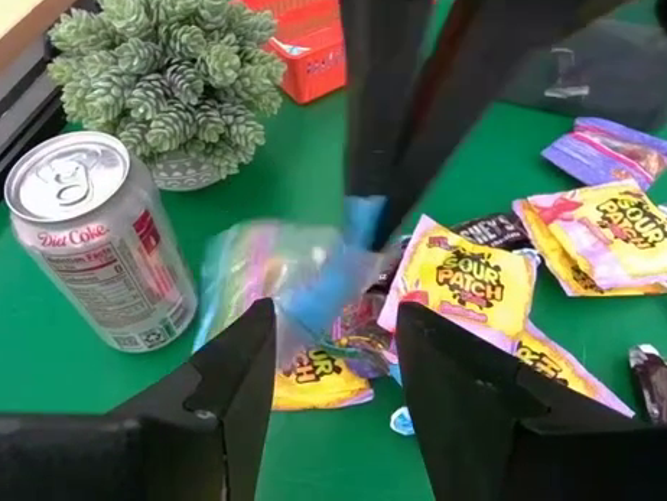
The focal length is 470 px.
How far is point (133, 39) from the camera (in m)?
0.26
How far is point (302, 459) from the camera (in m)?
0.24
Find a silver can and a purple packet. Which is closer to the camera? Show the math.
Silver can: pixel (90, 220), depth ≈ 19.3 cm
Purple packet: pixel (607, 153), depth ≈ 33.6 cm
Comparison: 19.3 < 33.6
Closer to the camera: silver can
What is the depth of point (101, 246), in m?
0.20
